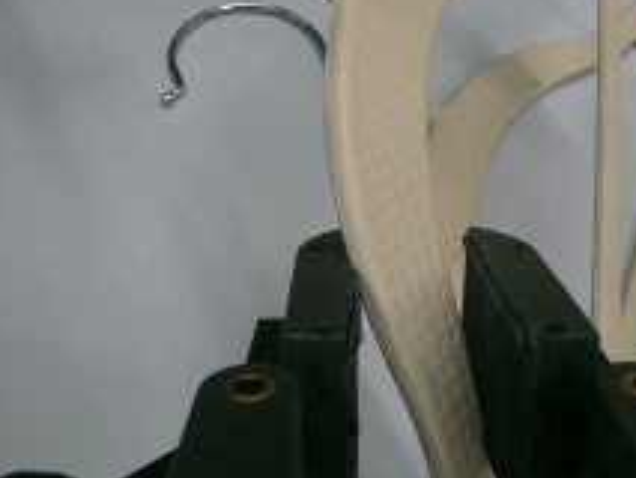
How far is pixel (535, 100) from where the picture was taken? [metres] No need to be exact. I'd estimate 0.20 metres.
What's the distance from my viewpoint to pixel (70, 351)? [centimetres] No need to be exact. Close to 15 centimetres.
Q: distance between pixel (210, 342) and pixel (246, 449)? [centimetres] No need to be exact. Somewhere around 9 centimetres.
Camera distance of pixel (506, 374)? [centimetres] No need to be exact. That's 8 centimetres.
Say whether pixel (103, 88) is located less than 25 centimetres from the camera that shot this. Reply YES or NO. YES
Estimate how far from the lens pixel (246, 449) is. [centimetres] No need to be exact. Pixel (246, 449) sits about 6 centimetres away.
